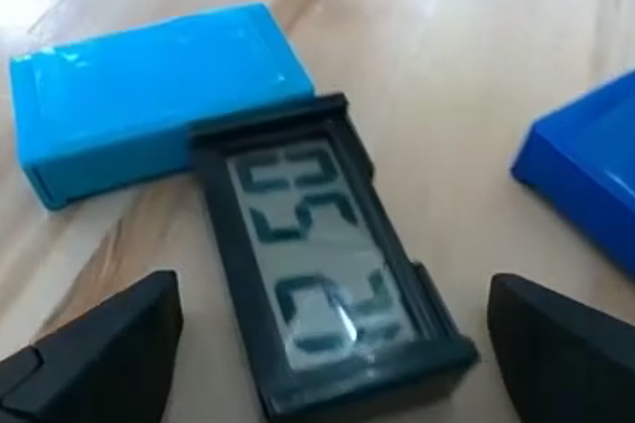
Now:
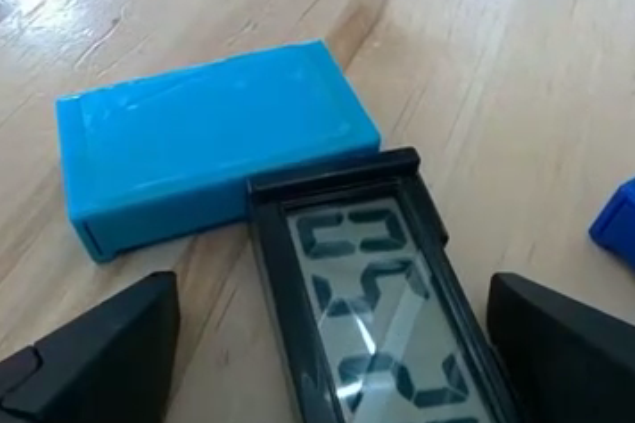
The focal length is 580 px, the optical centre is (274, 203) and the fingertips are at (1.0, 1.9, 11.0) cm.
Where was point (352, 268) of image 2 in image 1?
[287, 201]
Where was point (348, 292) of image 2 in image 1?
[283, 222]
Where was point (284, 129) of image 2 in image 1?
[227, 81]
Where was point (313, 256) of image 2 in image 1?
[250, 192]
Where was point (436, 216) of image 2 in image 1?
[363, 152]
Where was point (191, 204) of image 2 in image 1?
[136, 150]
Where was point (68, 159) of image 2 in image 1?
[21, 112]
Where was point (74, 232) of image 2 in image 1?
[26, 180]
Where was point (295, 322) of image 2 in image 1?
[234, 252]
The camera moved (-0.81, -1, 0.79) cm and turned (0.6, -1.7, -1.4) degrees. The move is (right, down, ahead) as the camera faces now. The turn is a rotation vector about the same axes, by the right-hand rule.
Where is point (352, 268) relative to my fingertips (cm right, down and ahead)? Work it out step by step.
Same point in image 1: (287, 201)
Lens distortion: small
Corrected for the turn = (287, 201) rotated by (-0.6, 1.7, 1.4) degrees = (304, 208)
Parallax in y = 208 − 268 = -60 px
Pixels from centre = 208 − 203 = 5 px
Depth = (focal length × move down − pixels from centre × move ahead) / parallax = (580 × (-1) − 5 × 0.79) / (-60) = (-580 − 3.95) / (-60) = -583.95 / (-60) = 9.7 cm
Right of the camera = (x − centre x) × depth / focal length = (352 − 274) × 9.7 / 580 = 1.3 cm
Down from the camera = (y − centre y) × depth / focal length = (268 − 203) × 9.7 / 580 = 1.1 cm
From the fingertips = (right, down, depth) − fingertips = (1.3, 1.1, 9.7) − (1.0, 1.9, 11.0) = (0.3, -0.8, -1.3) cm
Between the fingers? maybe
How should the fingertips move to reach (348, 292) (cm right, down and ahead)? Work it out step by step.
Same point in image 1: (283, 222)
Lens distortion: small
Corrected for the turn = (283, 222) rotated by (-0.6, 1.7, 1.4) degrees = (300, 229)
Parallax in y = 229 − 292 = -63 px
Pixels from centre = 229 − 203 = 26 px
Depth = (focal length × move down − pixels from centre × move ahead) / parallax = (580 × (-1) − 26 × 0.79) / (-63) = (-580 − 20.54) / (-63) = -600.54 / (-63) = 9.5 cm
Right of the camera = (x − centre x) × depth / focal length = (348 − 274) × 9.5 / 580 = 1.2 cm
Down from the camera = (y − centre y) × depth / focal length = (292 − 203) × 9.5 / 580 = 1.5 cm
From the fingertips = (right, down, depth) − fingertips = (1.2, 1.5, 9.5) − (1.0, 1.9, 11.0) = (0.2, -0.4, -1.5) cm
Between the fingers? yes
